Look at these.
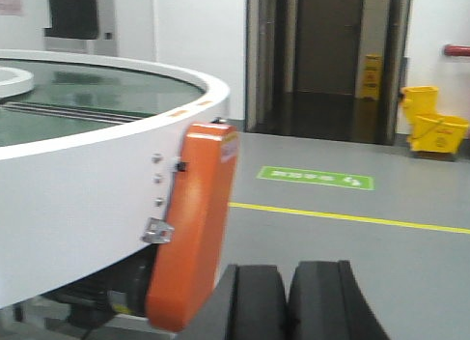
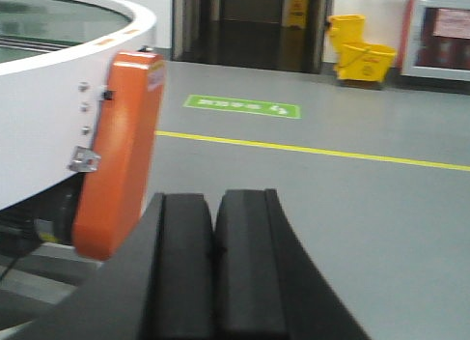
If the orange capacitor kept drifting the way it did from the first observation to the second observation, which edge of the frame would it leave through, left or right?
Left.

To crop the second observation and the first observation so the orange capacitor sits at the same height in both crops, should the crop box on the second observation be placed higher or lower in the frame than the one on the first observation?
Higher.

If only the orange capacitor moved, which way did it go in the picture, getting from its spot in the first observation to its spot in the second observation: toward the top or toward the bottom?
Toward the top.

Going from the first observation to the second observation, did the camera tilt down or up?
Down.

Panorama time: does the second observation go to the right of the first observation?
Yes.

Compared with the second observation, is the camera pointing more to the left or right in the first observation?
Left.

